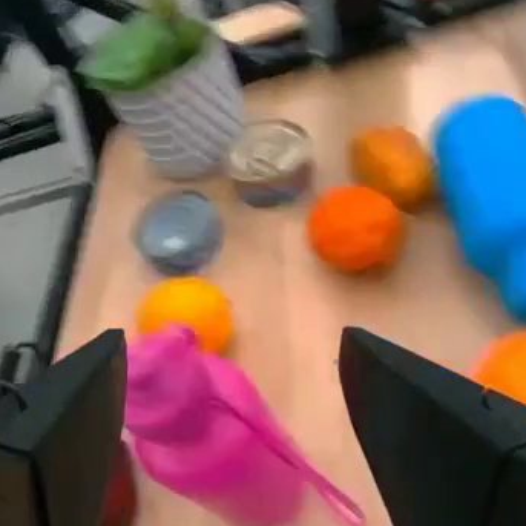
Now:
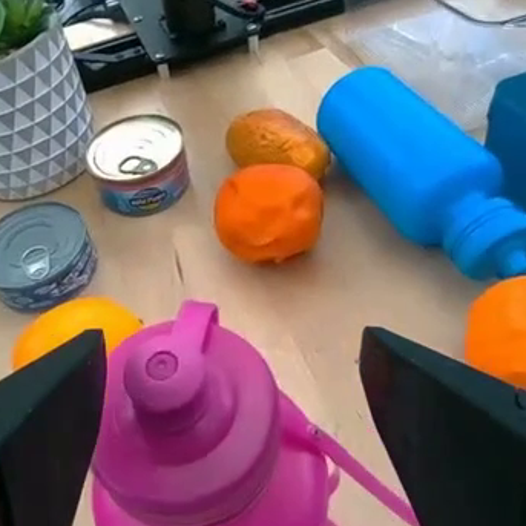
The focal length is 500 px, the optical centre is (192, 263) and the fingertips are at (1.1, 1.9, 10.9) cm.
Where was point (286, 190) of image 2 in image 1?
[360, 219]
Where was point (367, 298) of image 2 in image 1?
[423, 310]
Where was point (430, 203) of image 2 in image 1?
[499, 245]
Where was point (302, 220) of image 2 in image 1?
[373, 244]
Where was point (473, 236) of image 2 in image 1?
[523, 286]
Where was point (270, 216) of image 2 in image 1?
[345, 238]
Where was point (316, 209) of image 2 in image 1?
[392, 234]
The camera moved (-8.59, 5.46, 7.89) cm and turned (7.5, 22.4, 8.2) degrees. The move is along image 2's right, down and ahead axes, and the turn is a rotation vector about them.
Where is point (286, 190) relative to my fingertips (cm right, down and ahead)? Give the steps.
Match in image 1: (360, 219)
Lens distortion: small
With the camera's turn undone = (360, 219) rotated by (-7.5, -22.4, -8.2) degrees = (156, 277)
Parallax in x = 156 - 286 = -130 px
Pixels from centre = 156 - 192 = -36 px
Depth = (focal length * move right - pixels from centre * move ahead) / parallax = (500 * (-8.59) - (-36) * 7.89) / (-130) = (-4295 - (-284.04)) / (-130) = -4010.96 / (-130) = 30.9 cm
Right of the camera = (x - centre x) * depth / focal length = (286 - 192) * 30.9 / 500 = 5.8 cm
Down from the camera = (y - centre y) * depth / focal length = (190 - 263) * 30.9 / 500 = -4.5 cm
From the fingertips = (right, down, depth) - fingertips = (5.8, -4.5, 30.9) - (1.1, 1.9, 10.9) = (4.7, -6.4, 20.0) cm
Between the fingers? no
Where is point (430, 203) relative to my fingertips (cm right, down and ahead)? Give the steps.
Match in image 1: (499, 245)
Lens distortion: small
With the camera's turn undone = (499, 245) rotated by (-7.5, -22.4, -8.2) degrees = (272, 284)
Parallax in x = 272 - 430 = -158 px
Pixels from centre = 272 - 192 = 80 px
Depth = (focal length * move right - pixels from centre * move ahead) / parallax = (500 * (-8.59) - 80 * 7.89) / (-158) = (-4295 - 631.2) / (-158) = -4926.2 / (-158) = 31.2 cm
Right of the camera ~ 15.0 cm
Down from the camera ~ -3.8 cm
From the fingertips = (right, down, depth) - fingertips = (15.0, -3.8, 31.2) - (1.1, 1.9, 10.9) = (13.9, -5.7, 20.3) cm
Between the fingers? no
